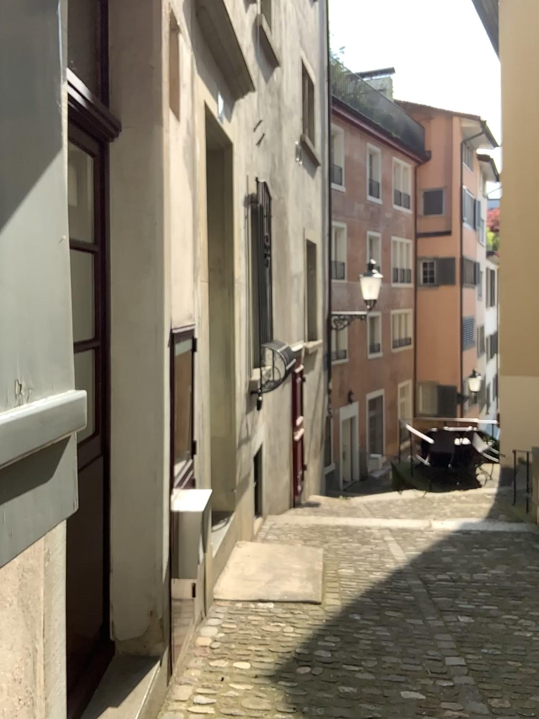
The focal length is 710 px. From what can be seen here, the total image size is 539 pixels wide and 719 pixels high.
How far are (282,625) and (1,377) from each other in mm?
3090

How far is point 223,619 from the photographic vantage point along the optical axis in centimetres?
391

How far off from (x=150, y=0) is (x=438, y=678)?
10.4 ft

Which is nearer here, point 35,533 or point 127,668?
point 35,533

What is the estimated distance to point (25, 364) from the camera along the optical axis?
1.16m

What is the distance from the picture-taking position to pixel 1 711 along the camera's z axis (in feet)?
4.40

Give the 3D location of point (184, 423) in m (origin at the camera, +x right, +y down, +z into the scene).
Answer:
(-0.43, 0.33, 3.60)

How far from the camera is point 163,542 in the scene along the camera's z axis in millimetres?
2994

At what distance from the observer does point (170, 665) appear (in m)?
3.12

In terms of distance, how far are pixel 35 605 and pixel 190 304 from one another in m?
1.96

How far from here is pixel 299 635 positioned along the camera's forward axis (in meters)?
3.68

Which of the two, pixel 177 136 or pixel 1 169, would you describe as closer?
pixel 1 169

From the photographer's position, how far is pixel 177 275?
3.12 m

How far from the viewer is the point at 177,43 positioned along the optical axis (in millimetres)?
3131

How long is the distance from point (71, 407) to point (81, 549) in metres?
1.64

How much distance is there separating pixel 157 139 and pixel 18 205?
6.14ft

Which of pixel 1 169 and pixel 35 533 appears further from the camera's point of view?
pixel 35 533

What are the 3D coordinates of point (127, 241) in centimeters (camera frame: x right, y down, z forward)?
(-56, -47, 280)

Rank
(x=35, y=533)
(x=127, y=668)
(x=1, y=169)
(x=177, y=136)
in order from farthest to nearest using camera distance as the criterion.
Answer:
(x=177, y=136), (x=127, y=668), (x=35, y=533), (x=1, y=169)

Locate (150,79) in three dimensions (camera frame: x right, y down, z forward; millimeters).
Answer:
(-478, -1126, 2808)

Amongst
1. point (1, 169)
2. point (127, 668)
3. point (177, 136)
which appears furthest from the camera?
point (177, 136)

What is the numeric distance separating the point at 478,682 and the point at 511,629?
0.75 meters

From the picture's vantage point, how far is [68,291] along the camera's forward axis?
1347 millimetres
